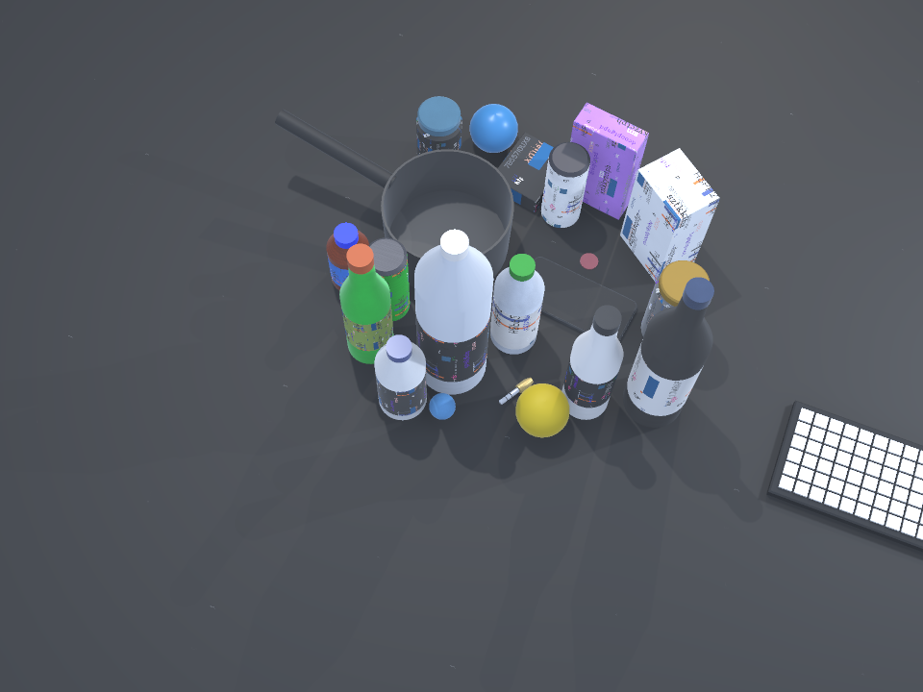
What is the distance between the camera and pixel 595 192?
158.8 centimetres

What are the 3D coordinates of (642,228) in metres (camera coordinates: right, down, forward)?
(0.234, -0.152, 1.526)

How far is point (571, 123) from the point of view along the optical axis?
167.9cm

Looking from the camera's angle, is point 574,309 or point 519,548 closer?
point 519,548

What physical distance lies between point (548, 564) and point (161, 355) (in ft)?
1.837

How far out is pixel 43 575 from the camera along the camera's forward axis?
1.394 m

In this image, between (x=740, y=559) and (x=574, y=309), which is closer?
(x=740, y=559)

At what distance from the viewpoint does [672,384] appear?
1361 mm

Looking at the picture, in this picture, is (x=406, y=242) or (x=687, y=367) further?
(x=406, y=242)

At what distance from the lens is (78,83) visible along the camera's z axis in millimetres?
1694

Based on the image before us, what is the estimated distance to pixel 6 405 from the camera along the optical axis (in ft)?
4.869

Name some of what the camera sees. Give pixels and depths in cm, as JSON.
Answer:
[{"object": "ball", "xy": [542, 410], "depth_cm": 142.4}, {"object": "box", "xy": [668, 212], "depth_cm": 143.9}]

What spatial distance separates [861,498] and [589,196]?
1.726 feet

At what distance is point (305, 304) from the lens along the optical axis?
1.551 meters

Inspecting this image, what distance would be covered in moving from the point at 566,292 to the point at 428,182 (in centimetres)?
24.2

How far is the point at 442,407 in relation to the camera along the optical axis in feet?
4.785

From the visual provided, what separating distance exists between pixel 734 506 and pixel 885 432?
216mm

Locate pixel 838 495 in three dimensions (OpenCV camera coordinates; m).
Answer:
(0.459, 0.182, 1.437)
